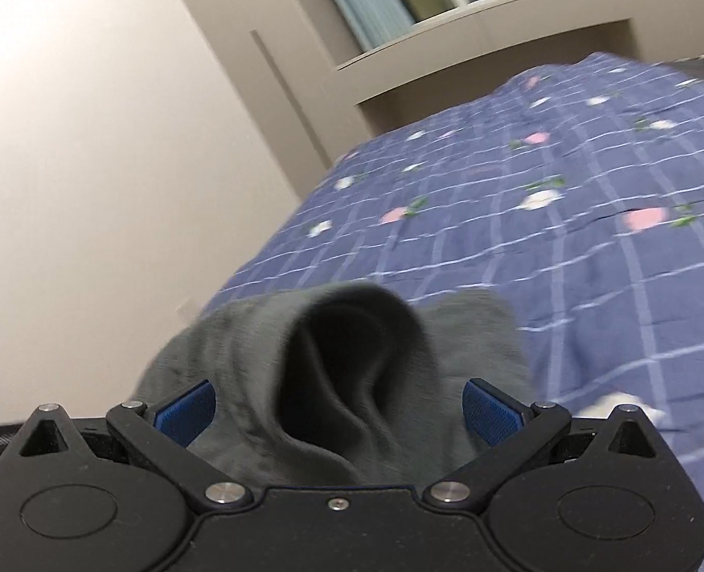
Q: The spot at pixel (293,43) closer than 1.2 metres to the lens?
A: no
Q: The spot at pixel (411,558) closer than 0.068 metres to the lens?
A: yes
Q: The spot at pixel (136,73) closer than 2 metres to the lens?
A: yes
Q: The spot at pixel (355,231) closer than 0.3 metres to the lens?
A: no
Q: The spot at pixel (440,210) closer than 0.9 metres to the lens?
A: yes
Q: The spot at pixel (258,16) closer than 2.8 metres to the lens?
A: yes
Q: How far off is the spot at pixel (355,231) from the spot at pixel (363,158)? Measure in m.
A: 0.521 metres
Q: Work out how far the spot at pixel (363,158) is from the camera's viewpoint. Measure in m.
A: 1.026 metres
